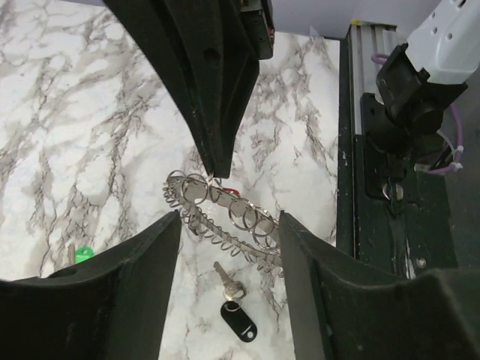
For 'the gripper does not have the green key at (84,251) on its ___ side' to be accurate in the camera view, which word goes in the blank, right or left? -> right
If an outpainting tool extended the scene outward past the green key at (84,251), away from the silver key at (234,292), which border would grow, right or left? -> left
